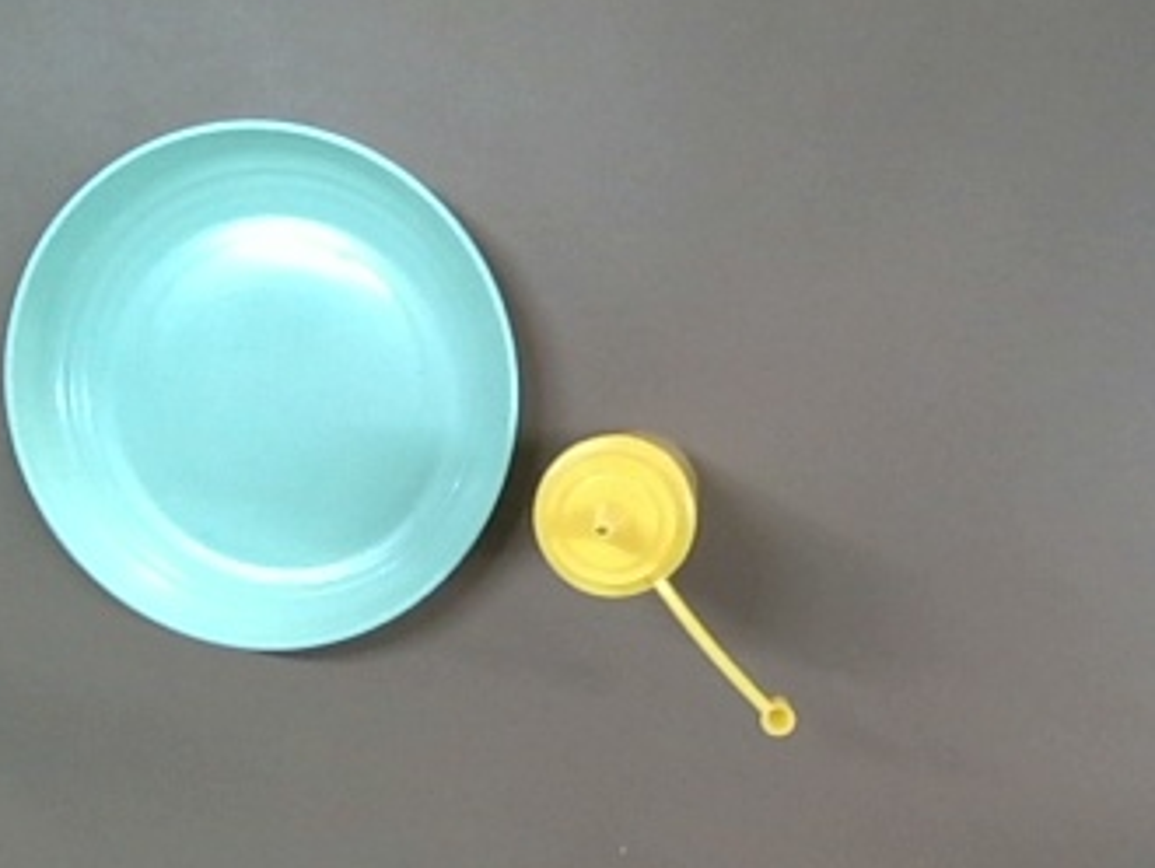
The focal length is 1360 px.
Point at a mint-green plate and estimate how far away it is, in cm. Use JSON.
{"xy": [260, 348], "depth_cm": 53.4}
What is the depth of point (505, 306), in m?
0.53
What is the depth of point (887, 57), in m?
0.51
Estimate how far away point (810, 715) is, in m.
0.55
